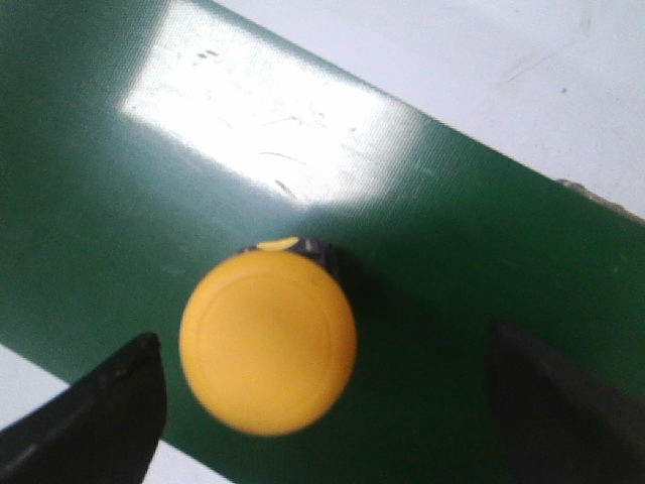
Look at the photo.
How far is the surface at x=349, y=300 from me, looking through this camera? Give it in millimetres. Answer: Approx. 178 millimetres.
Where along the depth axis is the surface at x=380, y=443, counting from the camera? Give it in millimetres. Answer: Approx. 177 millimetres.
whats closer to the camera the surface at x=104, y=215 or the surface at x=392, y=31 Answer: The surface at x=104, y=215.
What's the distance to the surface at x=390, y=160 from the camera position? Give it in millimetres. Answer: Approx. 177 millimetres.
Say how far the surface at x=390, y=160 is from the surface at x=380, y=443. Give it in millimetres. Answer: Approx. 100 millimetres.
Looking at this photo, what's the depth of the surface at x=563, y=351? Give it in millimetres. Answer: Approx. 174 millimetres.
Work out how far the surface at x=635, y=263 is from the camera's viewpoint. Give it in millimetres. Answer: Approx. 172 millimetres.
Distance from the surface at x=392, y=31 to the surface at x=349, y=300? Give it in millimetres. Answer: Approx. 145 millimetres.
